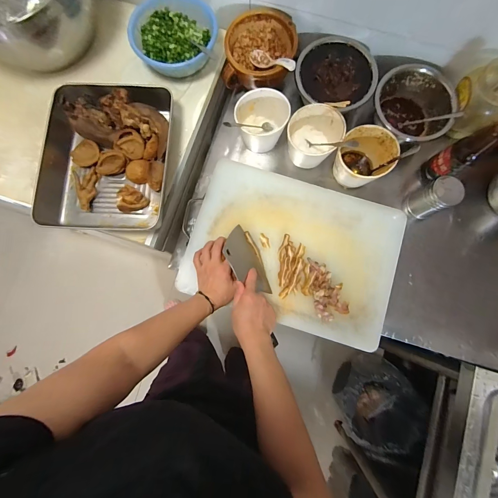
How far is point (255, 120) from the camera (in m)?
0.584
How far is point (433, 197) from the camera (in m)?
0.567
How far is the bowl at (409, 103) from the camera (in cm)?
63.6
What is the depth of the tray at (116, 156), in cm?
55.9
